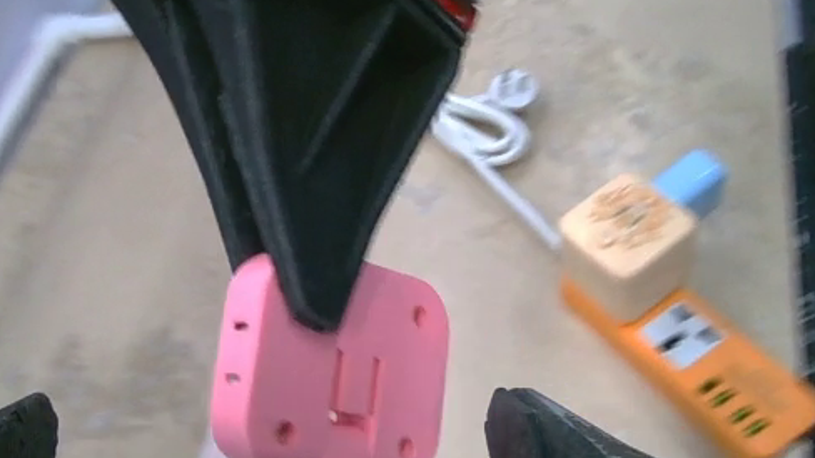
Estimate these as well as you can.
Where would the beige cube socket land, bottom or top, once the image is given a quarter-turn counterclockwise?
Top

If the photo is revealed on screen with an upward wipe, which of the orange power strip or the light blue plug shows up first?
The orange power strip

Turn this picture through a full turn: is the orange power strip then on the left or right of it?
Right

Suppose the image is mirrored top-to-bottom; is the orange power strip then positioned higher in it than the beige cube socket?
Yes

